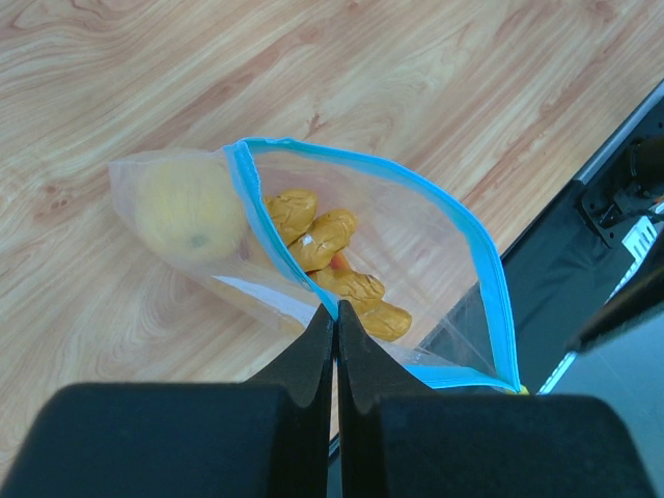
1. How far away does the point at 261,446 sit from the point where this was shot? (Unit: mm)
30 millimeters
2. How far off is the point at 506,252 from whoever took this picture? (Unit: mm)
392 millimeters
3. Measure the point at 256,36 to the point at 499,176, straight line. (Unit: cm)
25.0 centimeters
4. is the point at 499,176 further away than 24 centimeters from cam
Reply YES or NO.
YES
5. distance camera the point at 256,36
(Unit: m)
0.314 meters
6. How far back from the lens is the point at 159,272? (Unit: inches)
11.5 inches
